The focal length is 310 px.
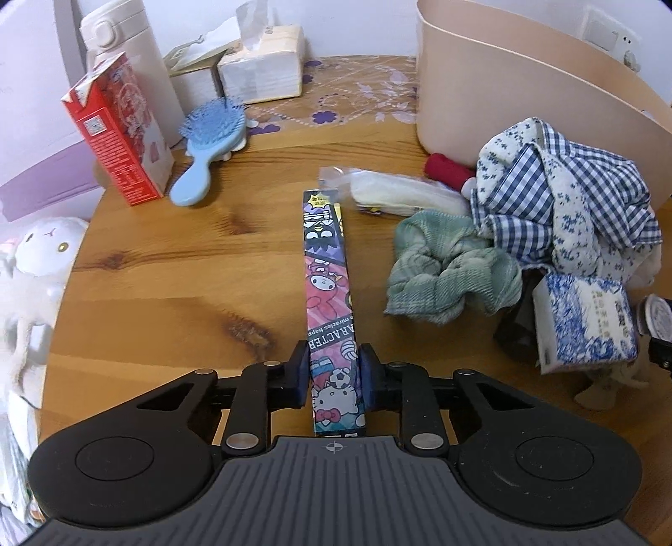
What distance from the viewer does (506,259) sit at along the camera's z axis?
0.457 ft

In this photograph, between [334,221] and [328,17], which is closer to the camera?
[334,221]

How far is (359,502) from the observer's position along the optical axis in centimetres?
4.5

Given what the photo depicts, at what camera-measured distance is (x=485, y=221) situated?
0.488ft

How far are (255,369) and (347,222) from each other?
0.433ft

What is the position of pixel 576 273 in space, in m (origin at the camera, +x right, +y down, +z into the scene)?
(0.121, -0.003, 0.133)

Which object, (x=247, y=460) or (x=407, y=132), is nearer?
(x=247, y=460)

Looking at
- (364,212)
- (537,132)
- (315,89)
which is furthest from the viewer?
(315,89)

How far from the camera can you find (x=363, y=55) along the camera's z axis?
13.82 inches

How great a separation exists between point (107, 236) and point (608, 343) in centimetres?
33.8

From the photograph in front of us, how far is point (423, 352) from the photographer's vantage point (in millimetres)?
160

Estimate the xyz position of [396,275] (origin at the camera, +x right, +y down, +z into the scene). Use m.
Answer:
(0.026, -0.002, 0.157)

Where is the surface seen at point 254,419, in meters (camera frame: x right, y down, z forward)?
(-0.022, 0.034, 0.069)

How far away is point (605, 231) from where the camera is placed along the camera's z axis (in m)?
0.132

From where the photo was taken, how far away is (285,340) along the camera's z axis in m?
0.164

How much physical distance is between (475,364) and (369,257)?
0.089 metres

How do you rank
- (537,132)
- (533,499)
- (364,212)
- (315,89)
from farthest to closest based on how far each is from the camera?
(315,89), (364,212), (537,132), (533,499)

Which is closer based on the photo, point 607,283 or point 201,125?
point 607,283

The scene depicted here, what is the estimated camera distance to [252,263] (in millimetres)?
195

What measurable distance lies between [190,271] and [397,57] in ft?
1.256

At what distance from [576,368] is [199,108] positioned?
0.339 metres

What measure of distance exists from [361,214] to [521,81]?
140 millimetres

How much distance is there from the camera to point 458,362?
15.7 centimetres
